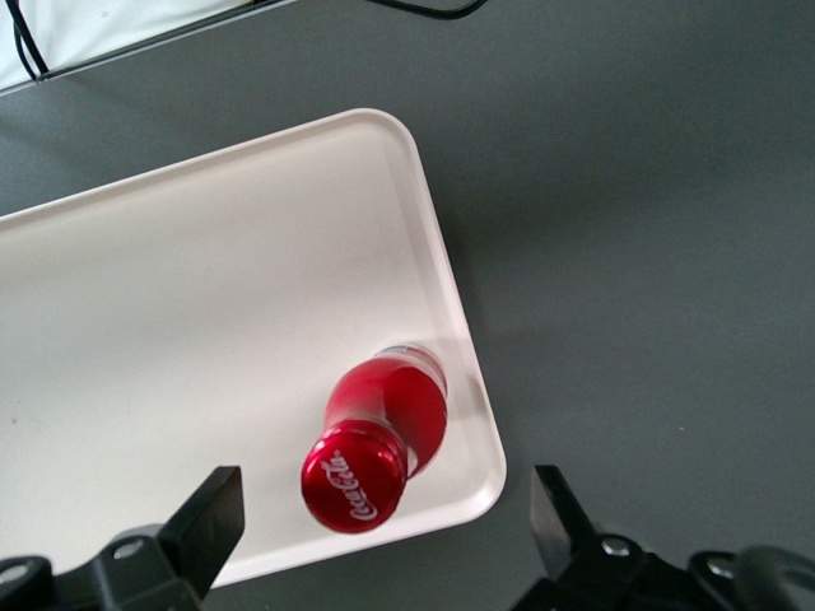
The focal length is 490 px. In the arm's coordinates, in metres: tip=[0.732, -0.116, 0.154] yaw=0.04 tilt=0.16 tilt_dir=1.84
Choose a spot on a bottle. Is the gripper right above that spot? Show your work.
Bottle: pixel (352, 490)
Spot straight below the gripper: (382, 474)
Error right in the image ~ -0.005 m
Error up in the image ~ 0.003 m
Image right, in the arm's axes = (cos(yaw), sin(yaw)) = (cos(0.04), sin(0.04)) = (0.999, 0.040)
Image up, in the arm's axes = (-sin(yaw), cos(yaw)) = (-0.040, 0.999)
Move = error right * image right + error up * image up = -0.005 * (0.999, 0.040) + 0.003 * (-0.040, 0.999) = (-0.005, 0.003) m
New position = tip + move = (0.732, -0.116) + (-0.005, 0.003) = (0.727, -0.113) m
Length of the move = sqrt((-0.005)**2 + 0.003**2) = 0.006 m
Lined up (within 0.02 m)? 0.006 < 0.02, so yes
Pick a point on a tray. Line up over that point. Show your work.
Tray: pixel (191, 302)
Spot straight below the gripper: (382, 474)
Error right in the image ~ -0.140 m
Error up in the image ~ 0.063 m
Image right, in the arm's axes = (cos(yaw), sin(yaw)) = (cos(0.04), sin(0.04)) = (0.999, 0.040)
Image up, in the arm's axes = (-sin(yaw), cos(yaw)) = (-0.040, 0.999)
Move = error right * image right + error up * image up = -0.140 * (0.999, 0.040) + 0.063 * (-0.040, 0.999) = (-0.142, 0.057) m
New position = tip + move = (0.732, -0.116) + (-0.142, 0.057) = (0.590, -0.059) m
Length of the move = sqrt((-0.142)**2 + 0.057**2) = 0.153 m
Already lined up (within 0.02 m)? 0.153 >= 0.02, so no
